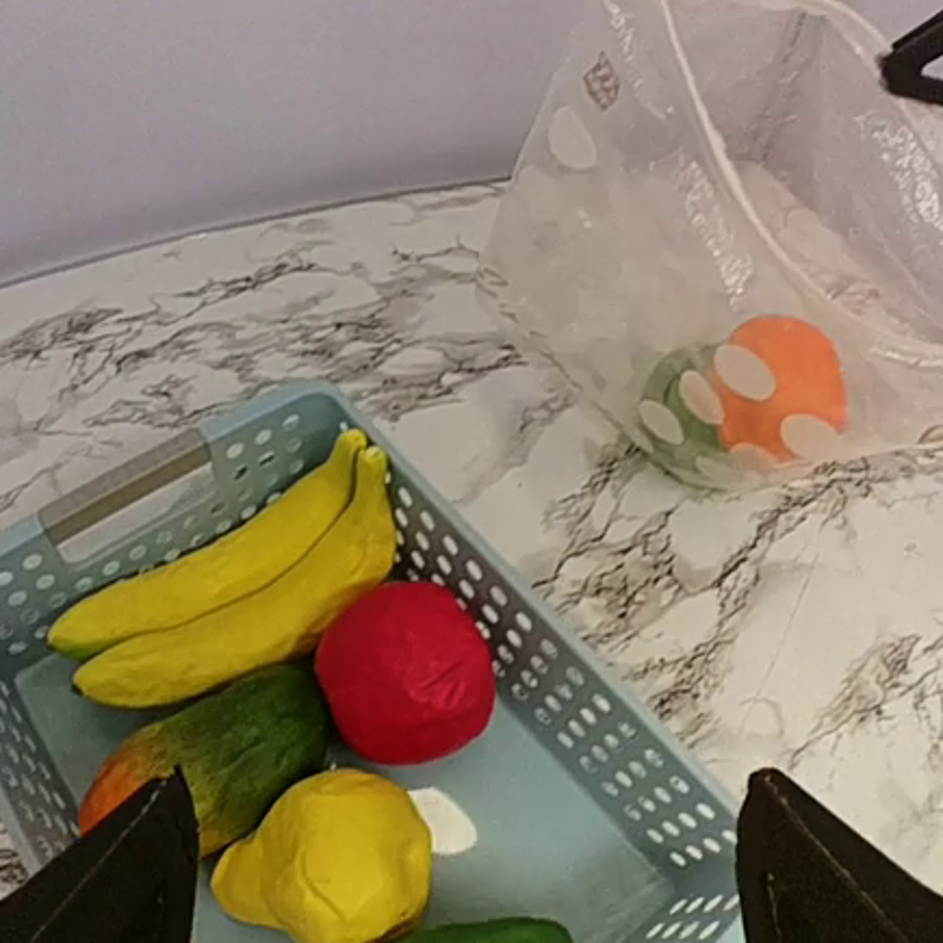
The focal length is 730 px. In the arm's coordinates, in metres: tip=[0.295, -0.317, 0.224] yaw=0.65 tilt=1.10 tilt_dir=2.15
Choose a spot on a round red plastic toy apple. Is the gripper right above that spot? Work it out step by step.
Round red plastic toy apple: at (404, 664)
Spot straight below the gripper: (407, 886)
Gap right in the picture ≈ -0.003 m
Gap up in the picture ≈ 0.082 m
Picture right, in the arm's axes = (cos(yaw), sin(yaw)) = (cos(0.65), sin(0.65)) = (0.796, 0.605)
Picture up, in the arm's axes = (-sin(yaw), cos(yaw)) = (-0.605, 0.796)
Move = gap right × picture right + gap up × picture up = -0.003 × (0.796, 0.605) + 0.082 × (-0.605, 0.796) = (-0.052, 0.063) m
New position = tip + move = (0.295, -0.317) + (-0.052, 0.063) = (0.243, -0.254) m
Distance to move = √((-0.052)² + 0.063²) = 0.082 m
Lined up (within 0.02 m)? 0.082 ≥ 0.02, so no
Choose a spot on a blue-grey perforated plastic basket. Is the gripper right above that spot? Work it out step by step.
Blue-grey perforated plastic basket: at (605, 829)
Spot straight below the gripper: (407, 886)
Gap right in the picture ≈ 0.093 m
Gap up in the picture ≈ 0.028 m
Picture right, in the arm's axes = (cos(yaw), sin(yaw)) = (cos(0.65), sin(0.65)) = (0.796, 0.605)
Picture up, in the arm's axes = (-sin(yaw), cos(yaw)) = (-0.605, 0.796)
Move = gap right × picture right + gap up × picture up = 0.093 × (0.796, 0.605) + 0.028 × (-0.605, 0.796) = (0.057, 0.079) m
New position = tip + move = (0.295, -0.317) + (0.057, 0.079) = (0.352, -0.238) m
Distance to move = √(0.057² + 0.079²) = 0.097 m
Lined up (within 0.02 m)? 0.097 ≥ 0.02, so no
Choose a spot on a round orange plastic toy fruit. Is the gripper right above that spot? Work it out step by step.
Round orange plastic toy fruit: at (803, 410)
Spot straight below the gripper: (407, 886)
Gap right in the picture ≈ 0.158 m
Gap up in the picture ≈ 0.169 m
Picture right, in the arm's axes = (cos(yaw), sin(yaw)) = (cos(0.65), sin(0.65)) = (0.796, 0.605)
Picture up, in the arm's axes = (-sin(yaw), cos(yaw)) = (-0.605, 0.796)
Move = gap right × picture right + gap up × picture up = 0.158 × (0.796, 0.605) + 0.169 × (-0.605, 0.796) = (0.024, 0.230) m
New position = tip + move = (0.295, -0.317) + (0.024, 0.230) = (0.319, -0.087) m
Distance to move = √(0.024² + 0.230²) = 0.231 m
Lined up (within 0.02 m)? 0.231 ≥ 0.02, so no
